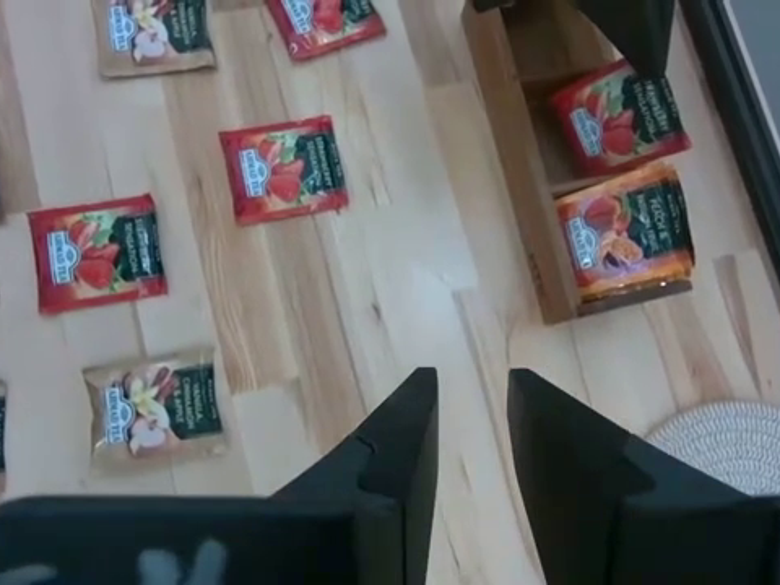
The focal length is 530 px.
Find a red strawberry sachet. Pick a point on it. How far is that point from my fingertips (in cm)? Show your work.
Where the fingertips would meet: pixel (475, 386), depth: about 10.9 cm
Red strawberry sachet: pixel (98, 244), depth: about 32.8 cm
Forward = object depth - fingertip depth = 32.8 - 10.9 = 21.9 cm
Right of the fingertips: about -21.4 cm
Down from the fingertips: about -5.1 cm
Straight-line distance = sqrt(forward^2 + right^2 + down^2) = sqrt(21.9^2 + (-21.4)^2 + (-5.1)^2) = 31.0 cm
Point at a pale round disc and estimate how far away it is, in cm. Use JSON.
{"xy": [743, 441], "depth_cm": 36.7}
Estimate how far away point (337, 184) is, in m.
0.358
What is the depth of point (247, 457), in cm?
32.5
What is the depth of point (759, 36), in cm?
148.2
